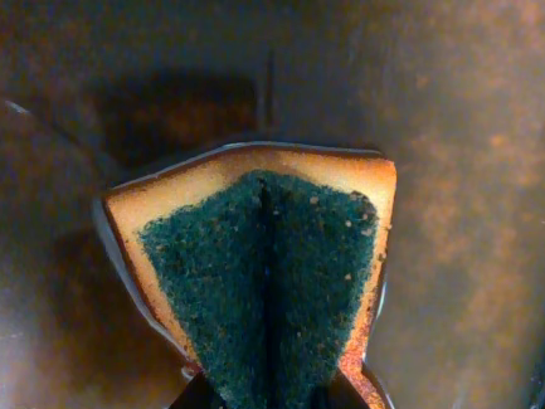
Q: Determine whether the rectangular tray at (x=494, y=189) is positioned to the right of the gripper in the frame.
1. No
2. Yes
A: 2
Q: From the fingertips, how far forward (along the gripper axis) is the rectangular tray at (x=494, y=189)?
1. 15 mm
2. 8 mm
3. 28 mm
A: 3
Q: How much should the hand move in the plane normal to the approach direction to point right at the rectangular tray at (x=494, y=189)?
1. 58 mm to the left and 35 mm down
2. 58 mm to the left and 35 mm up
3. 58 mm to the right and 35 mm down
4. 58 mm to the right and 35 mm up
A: 4
